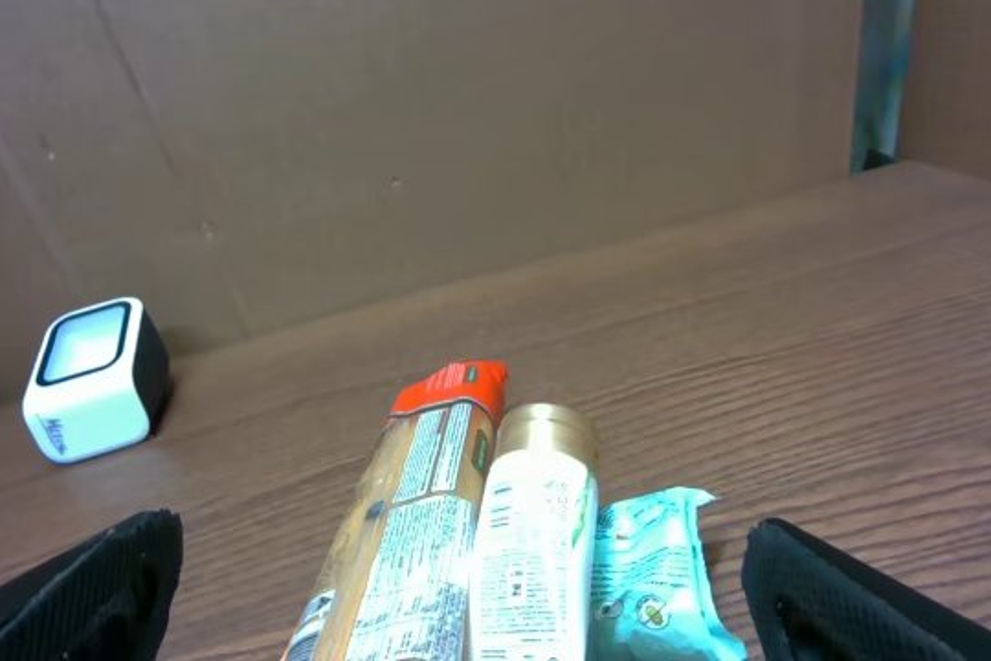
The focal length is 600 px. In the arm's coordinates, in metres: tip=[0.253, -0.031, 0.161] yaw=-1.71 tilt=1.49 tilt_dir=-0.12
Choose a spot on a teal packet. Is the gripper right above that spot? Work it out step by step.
Teal packet: pixel (654, 612)
Spot straight below the gripper: below the image
Offset right in the image ≈ 0.043 m
Offset up in the image ≈ 0.083 m
Image right, in the arm's axes = (cos(yaw), sin(yaw)) = (cos(-1.71), sin(-1.71)) = (-0.139, -0.990)
Image up, in the arm's axes = (-sin(yaw), cos(yaw)) = (0.990, -0.139)
Move = offset right × image right + offset up × image up = 0.043 × (-0.139, -0.990) + 0.083 × (0.990, -0.139) = (0.076, -0.054) m
Goal = tip + move = (0.253, -0.031) + (0.076, -0.054) = (0.329, -0.085) m
Distance to move = √(0.076² + (-0.054)²) = 0.093 m
Lined up (within 0.02 m)? 0.093 ≥ 0.02, so no
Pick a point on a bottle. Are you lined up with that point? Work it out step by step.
Bottle: pixel (538, 507)
Spot straight below the gripper: below the image
Offset right in the image ≈ 0.006 m
Offset up in the image ≈ 0.106 m
Image right, in the arm's axes = (cos(yaw), sin(yaw)) = (cos(-1.71), sin(-1.71)) = (-0.139, -0.990)
Image up, in the arm's axes = (-sin(yaw), cos(yaw)) = (0.990, -0.139)
Move = offset right × image right + offset up × image up = 0.006 × (-0.139, -0.990) + 0.106 × (0.990, -0.139) = (0.104, -0.021) m
Goal = tip + move = (0.253, -0.031) + (0.104, -0.021) = (0.357, -0.052) m
Distance to move = √(0.104² + (-0.021)²) = 0.106 m
Lined up (within 0.02 m)? 0.106 ≥ 0.02, so no
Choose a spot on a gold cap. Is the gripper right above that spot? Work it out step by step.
Gold cap: pixel (538, 425)
Spot straight below the gripper: below the image
Offset right in the image ≈ 0.012 m
Offset up in the image ≈ 0.145 m
Image right, in the arm's axes = (cos(yaw), sin(yaw)) = (cos(-1.71), sin(-1.71)) = (-0.139, -0.990)
Image up, in the arm's axes = (-sin(yaw), cos(yaw)) = (0.990, -0.139)
Move = offset right × image right + offset up × image up = 0.012 × (-0.139, -0.990) + 0.145 × (0.990, -0.139) = (0.142, -0.032) m
Goal = tip + move = (0.253, -0.031) + (0.142, -0.032) = (0.395, -0.063) m
Distance to move = √(0.142² + (-0.032)²) = 0.146 m
Lined up (within 0.02 m)? 0.146 ≥ 0.02, so no
